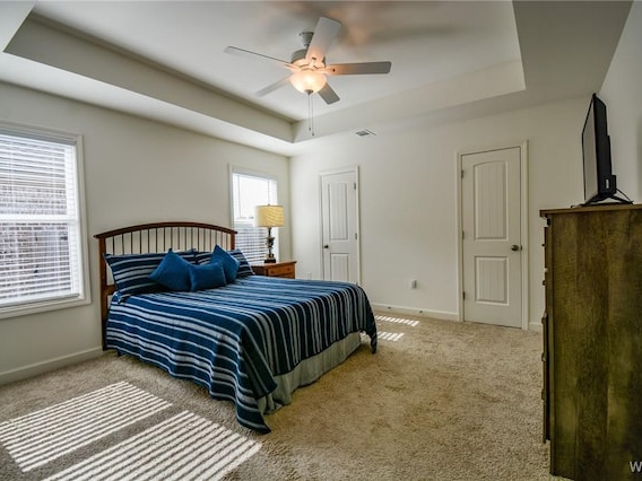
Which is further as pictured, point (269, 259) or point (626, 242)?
point (269, 259)

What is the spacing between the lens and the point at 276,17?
2.39 m

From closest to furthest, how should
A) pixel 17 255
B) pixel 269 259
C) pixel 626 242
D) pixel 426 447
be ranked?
pixel 626 242, pixel 426 447, pixel 17 255, pixel 269 259

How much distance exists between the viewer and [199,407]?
2.21 meters

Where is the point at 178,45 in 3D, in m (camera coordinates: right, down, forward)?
(-1.18, -1.61, 2.71)

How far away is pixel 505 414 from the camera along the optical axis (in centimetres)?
203

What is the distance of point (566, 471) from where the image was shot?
59.1 inches

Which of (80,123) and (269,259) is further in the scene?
(269,259)

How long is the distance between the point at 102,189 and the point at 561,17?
394 centimetres

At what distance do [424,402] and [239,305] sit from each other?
146 centimetres

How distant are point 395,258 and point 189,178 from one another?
2.88 meters

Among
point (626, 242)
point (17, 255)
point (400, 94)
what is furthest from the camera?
point (400, 94)

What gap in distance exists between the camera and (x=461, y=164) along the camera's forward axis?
3991 millimetres

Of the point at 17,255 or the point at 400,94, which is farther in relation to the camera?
the point at 400,94

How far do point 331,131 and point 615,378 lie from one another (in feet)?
12.3

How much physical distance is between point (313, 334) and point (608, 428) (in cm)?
171

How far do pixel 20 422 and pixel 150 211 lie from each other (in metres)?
2.17

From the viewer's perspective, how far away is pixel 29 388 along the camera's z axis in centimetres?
253

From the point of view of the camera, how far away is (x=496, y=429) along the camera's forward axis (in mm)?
1892

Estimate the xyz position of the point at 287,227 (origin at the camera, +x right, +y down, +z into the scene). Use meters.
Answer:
(-0.57, -0.22, 5.59)

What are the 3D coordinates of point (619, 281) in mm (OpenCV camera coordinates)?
(1261, 174, 1386)

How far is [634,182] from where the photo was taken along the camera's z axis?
205cm

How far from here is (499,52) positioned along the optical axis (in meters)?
2.93
